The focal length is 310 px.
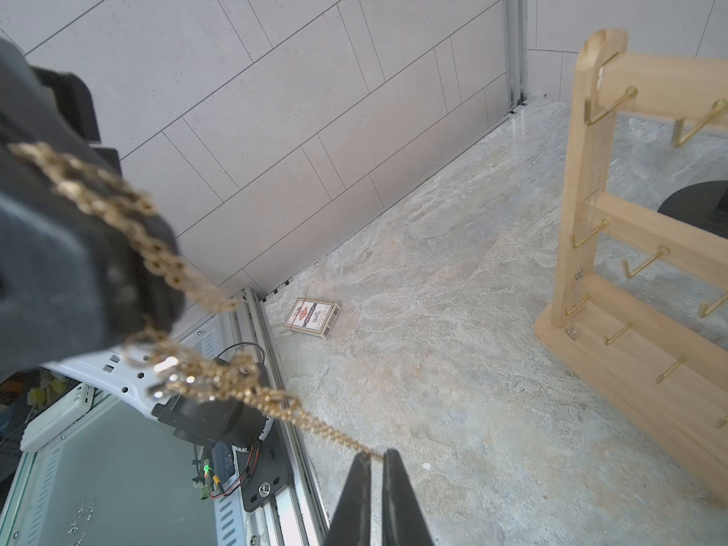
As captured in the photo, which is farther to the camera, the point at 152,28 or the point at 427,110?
the point at 427,110

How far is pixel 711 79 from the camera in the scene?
0.451ft

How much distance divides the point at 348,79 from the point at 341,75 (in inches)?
0.53

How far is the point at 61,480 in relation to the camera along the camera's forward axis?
58.2cm

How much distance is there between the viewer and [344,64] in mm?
566

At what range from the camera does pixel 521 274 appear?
1.417 ft

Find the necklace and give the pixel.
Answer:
(216, 378)

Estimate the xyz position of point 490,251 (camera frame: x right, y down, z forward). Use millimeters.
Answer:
(200, -29, 479)

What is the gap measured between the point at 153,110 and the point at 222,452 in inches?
19.33

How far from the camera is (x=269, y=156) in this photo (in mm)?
590

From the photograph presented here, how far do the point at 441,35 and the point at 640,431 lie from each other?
2.172 ft

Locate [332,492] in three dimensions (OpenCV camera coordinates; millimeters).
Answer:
(-38, 253, 366)

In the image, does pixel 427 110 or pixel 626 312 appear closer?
pixel 626 312

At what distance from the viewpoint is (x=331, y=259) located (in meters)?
0.638

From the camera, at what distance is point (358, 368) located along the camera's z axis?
1.493 feet

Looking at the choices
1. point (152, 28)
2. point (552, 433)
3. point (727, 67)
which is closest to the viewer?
point (727, 67)

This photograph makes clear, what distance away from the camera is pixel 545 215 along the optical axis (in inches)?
18.65

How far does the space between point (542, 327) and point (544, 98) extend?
0.539m
